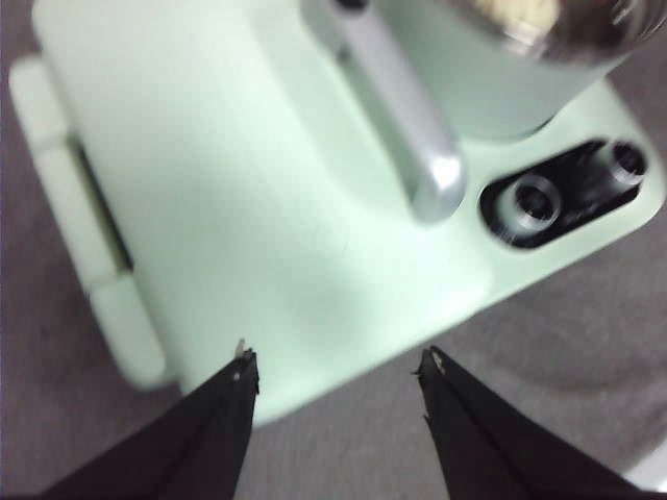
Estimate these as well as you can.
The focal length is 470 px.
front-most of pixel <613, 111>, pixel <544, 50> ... pixel <544, 50>
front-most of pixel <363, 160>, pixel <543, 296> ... pixel <363, 160>
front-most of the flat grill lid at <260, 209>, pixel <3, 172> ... the flat grill lid at <260, 209>
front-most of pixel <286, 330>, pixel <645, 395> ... pixel <286, 330>
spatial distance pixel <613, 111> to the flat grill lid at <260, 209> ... 27.8 cm
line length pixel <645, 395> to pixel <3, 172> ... 46.2 cm
